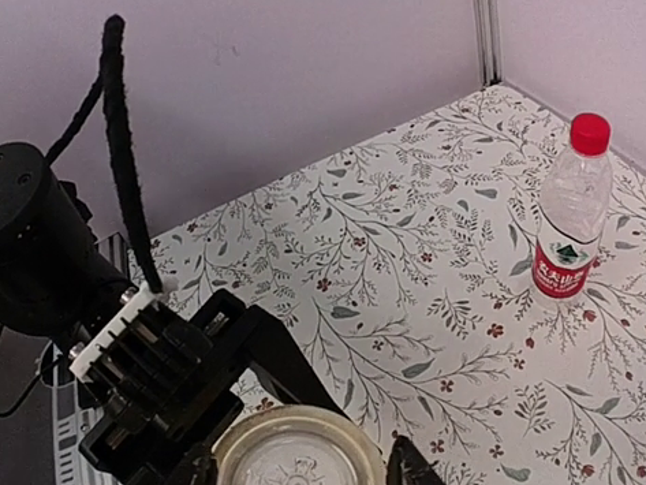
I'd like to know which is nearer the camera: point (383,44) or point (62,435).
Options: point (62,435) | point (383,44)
point (62,435)
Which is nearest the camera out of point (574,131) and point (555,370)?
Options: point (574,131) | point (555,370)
point (574,131)
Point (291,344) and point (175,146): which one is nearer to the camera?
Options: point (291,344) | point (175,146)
point (291,344)
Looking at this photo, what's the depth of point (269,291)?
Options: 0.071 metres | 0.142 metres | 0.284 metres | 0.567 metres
0.567 metres
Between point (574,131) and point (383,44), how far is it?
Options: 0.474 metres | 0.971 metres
0.474 metres
